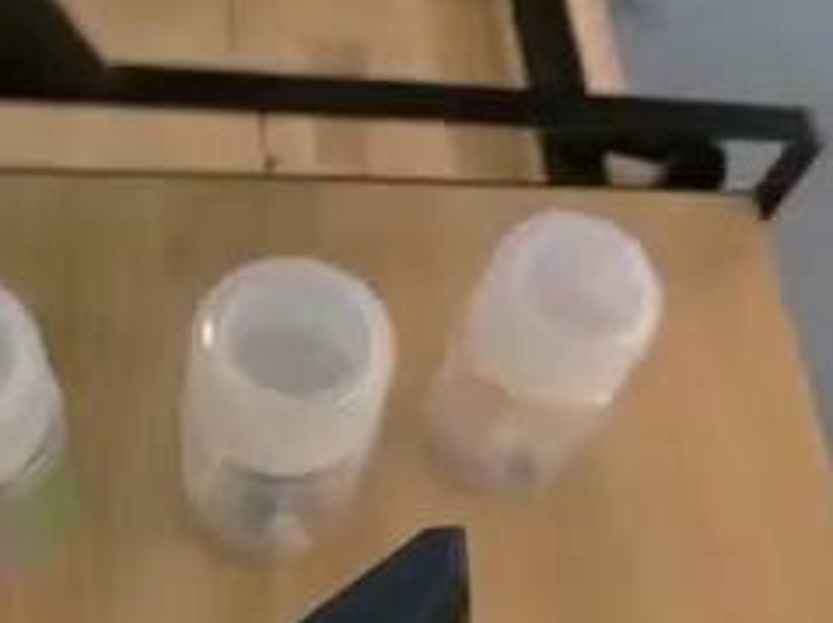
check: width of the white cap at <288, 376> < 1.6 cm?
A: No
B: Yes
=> A
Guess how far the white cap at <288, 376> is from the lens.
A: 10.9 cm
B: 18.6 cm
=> B
